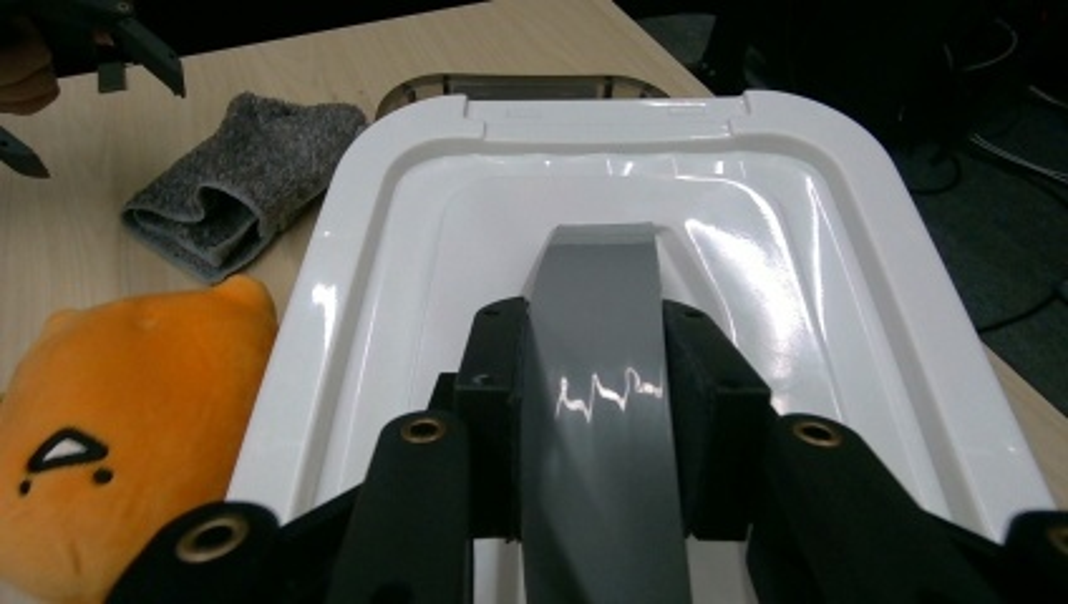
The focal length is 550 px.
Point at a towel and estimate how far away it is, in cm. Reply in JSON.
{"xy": [258, 162], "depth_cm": 36.6}
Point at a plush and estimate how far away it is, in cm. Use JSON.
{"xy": [127, 401], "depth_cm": 21.5}
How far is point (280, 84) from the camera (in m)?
0.507
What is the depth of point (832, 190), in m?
0.157
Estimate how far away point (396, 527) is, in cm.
5.2
